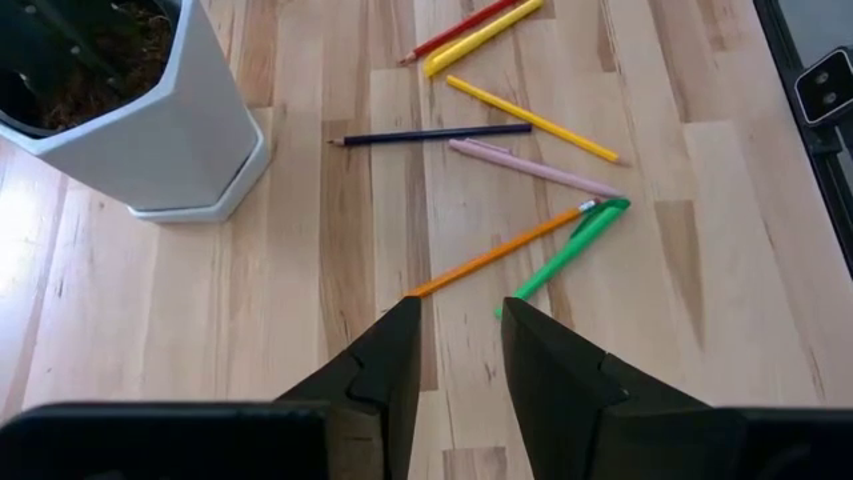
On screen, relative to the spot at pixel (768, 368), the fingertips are higher.
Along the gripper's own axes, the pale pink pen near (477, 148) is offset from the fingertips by 3.0 cm right, 0.6 cm up and 27.4 cm forward.
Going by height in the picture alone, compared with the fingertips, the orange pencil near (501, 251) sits higher.
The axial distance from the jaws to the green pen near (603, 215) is 22.9 cm.
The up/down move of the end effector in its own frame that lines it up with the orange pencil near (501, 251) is 6.6 cm down.
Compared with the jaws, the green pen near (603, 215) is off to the right.
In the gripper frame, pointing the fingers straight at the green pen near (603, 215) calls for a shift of 12.5 cm right and 3.9 cm down.
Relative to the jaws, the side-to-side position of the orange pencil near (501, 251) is 4.6 cm right.
